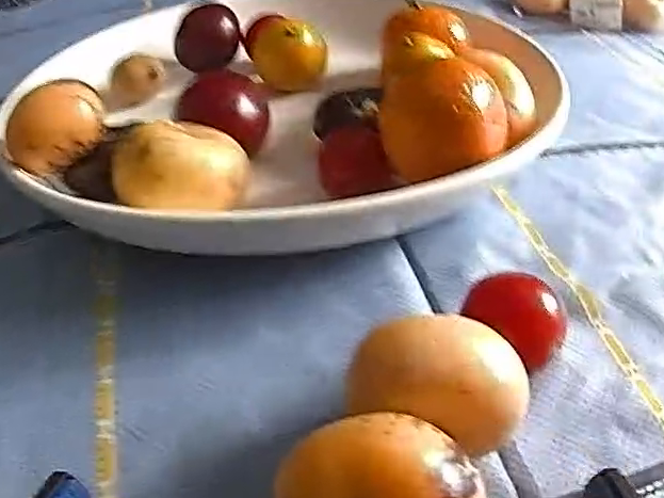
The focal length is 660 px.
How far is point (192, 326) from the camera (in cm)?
21.0
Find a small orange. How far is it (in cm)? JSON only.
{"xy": [443, 112], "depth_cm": 20.7}
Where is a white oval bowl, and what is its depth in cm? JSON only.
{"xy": [284, 219], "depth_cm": 19.1}
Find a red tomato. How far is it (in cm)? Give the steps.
Location: (515, 305)
Endpoints: (483, 279), (559, 346)
Size in the image = √((559 - 483)² + (346 - 279)²) = 101 px
Actual size ≈ 2.9 cm
Distance from the camera = focal length × actual size / size in the image = 660 × 2.9 / 101 = 19.0 cm
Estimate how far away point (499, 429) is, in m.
0.149
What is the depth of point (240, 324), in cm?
21.1
